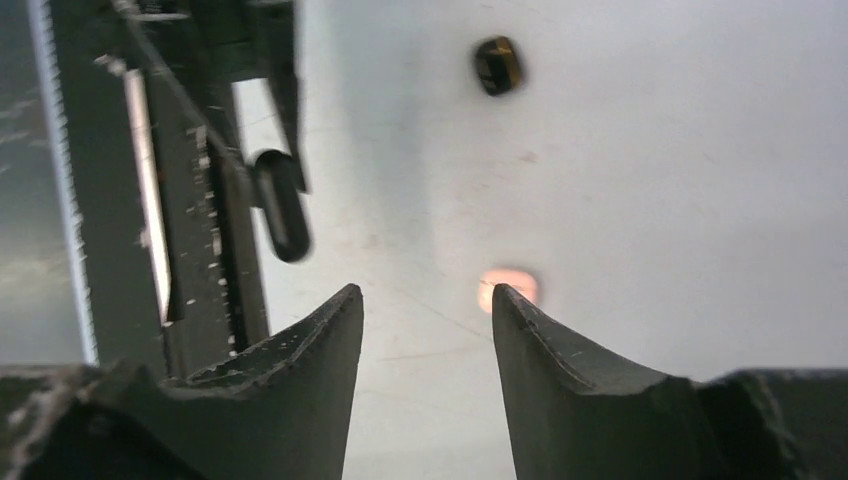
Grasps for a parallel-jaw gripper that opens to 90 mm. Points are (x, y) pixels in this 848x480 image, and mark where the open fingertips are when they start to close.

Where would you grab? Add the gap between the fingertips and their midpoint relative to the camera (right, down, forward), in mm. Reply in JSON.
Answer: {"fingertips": [[465, 81], [524, 60]], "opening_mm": 62, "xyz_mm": [64, -163, 412]}

